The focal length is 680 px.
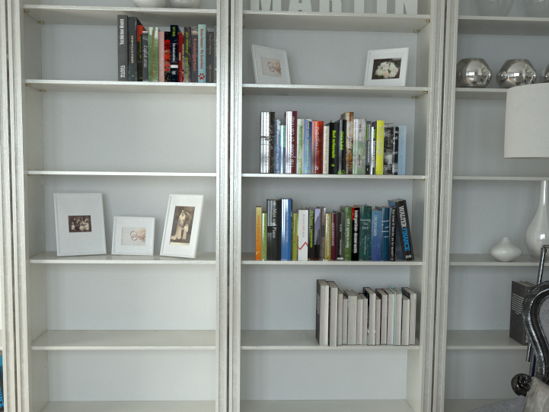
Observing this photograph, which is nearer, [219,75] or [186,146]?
[219,75]

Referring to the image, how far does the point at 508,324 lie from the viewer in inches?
140

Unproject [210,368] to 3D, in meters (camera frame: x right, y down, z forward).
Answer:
(-0.34, 0.85, 3.51)

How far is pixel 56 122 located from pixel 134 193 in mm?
517

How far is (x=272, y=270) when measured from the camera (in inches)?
138

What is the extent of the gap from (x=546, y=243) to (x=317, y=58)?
1440 millimetres

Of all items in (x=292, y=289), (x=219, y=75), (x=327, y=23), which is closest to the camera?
(x=219, y=75)

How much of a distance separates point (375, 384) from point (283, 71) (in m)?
1.69

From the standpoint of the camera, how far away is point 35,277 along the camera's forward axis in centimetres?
328

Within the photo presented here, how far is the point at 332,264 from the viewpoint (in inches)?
125

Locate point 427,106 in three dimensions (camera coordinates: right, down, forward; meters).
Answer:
(0.71, -0.46, 3.14)

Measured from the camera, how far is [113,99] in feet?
11.2

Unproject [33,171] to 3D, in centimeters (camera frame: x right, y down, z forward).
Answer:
(-110, -15, 309)

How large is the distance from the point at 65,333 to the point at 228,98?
1.44 metres

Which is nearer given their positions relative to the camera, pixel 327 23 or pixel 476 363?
pixel 327 23

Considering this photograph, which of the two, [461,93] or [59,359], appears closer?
[461,93]

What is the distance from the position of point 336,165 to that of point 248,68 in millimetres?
700

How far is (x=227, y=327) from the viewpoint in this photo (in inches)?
124

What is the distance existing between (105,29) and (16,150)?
784mm

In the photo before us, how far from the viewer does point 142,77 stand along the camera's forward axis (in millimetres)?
3102

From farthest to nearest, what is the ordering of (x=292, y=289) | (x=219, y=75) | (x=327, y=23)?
1. (x=292, y=289)
2. (x=327, y=23)
3. (x=219, y=75)

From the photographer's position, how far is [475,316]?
11.6 ft

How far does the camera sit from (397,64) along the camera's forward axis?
10.5ft
